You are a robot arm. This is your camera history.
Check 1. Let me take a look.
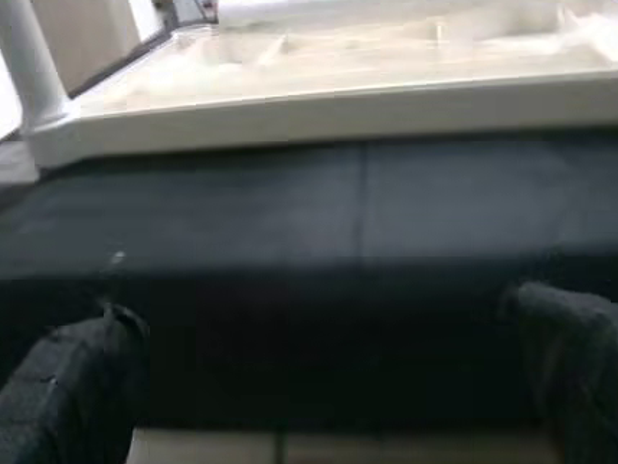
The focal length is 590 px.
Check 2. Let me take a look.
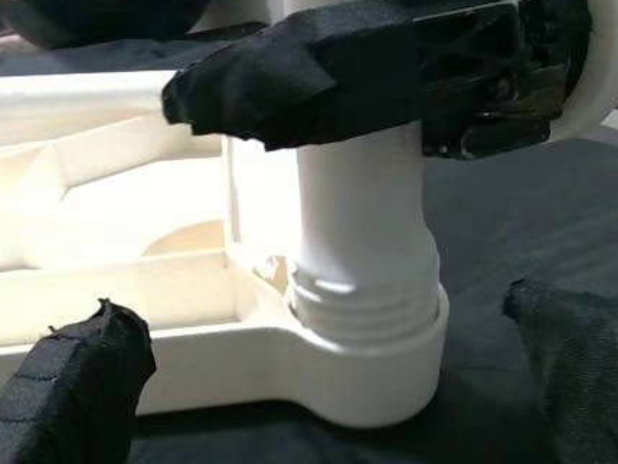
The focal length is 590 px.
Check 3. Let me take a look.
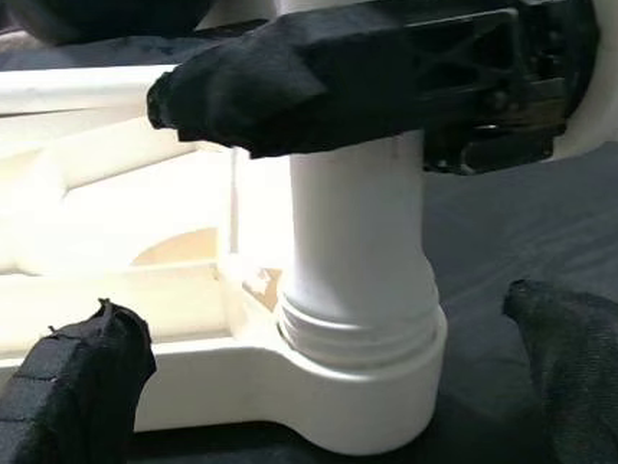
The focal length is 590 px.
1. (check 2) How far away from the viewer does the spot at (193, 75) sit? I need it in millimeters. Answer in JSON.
{"answer_mm": 131}
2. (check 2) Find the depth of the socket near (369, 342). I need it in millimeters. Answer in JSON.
{"answer_mm": 176}
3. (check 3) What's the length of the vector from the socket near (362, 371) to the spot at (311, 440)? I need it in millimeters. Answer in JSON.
{"answer_mm": 32}
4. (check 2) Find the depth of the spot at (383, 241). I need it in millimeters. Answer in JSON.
{"answer_mm": 167}
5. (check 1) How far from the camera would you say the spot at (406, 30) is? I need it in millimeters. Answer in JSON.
{"answer_mm": 591}
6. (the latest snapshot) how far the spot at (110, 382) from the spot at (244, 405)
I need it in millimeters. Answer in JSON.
{"answer_mm": 111}
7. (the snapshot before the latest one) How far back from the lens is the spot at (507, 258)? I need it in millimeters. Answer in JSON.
{"answer_mm": 272}
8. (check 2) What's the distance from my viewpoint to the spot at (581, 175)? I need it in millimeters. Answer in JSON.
{"answer_mm": 352}
